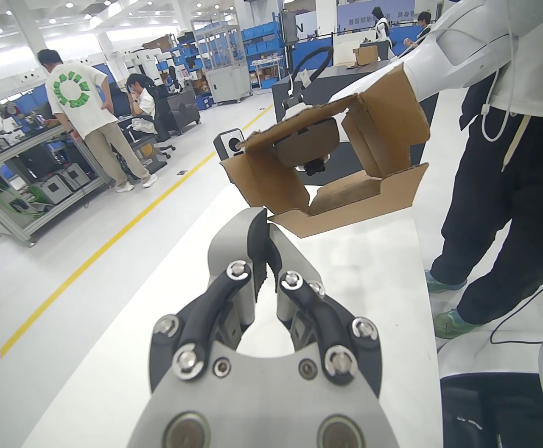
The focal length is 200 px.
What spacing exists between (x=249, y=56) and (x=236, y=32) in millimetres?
725

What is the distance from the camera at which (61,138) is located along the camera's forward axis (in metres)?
2.49

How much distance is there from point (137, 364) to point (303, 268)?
1.389ft

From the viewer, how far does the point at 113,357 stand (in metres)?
0.37

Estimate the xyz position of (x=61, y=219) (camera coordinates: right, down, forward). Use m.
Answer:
(-2.430, -0.085, 2.280)

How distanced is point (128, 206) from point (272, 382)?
260.3 centimetres

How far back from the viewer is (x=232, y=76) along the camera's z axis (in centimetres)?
494.5

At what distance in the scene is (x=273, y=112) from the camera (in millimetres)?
3862

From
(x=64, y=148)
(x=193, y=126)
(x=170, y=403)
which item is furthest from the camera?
(x=193, y=126)

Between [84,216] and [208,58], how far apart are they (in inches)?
208.46

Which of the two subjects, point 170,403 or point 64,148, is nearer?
point 170,403

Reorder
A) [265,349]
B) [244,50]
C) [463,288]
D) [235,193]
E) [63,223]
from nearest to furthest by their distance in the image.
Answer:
[265,349] → [235,193] → [463,288] → [63,223] → [244,50]

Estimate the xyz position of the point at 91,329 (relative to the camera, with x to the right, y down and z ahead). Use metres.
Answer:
(-1.041, 0.624, 1.152)

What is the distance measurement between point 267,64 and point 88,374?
23.883 ft

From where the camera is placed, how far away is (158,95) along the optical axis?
3.31 metres

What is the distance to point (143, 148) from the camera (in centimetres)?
265.6

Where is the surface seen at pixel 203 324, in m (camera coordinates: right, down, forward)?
(-0.022, 0.036, 0.074)

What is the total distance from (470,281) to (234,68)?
20.089 ft

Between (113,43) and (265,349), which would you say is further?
(113,43)

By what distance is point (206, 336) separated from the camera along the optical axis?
0.07m

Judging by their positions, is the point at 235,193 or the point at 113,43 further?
the point at 113,43

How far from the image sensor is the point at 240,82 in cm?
525.6

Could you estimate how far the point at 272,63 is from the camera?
18.545ft
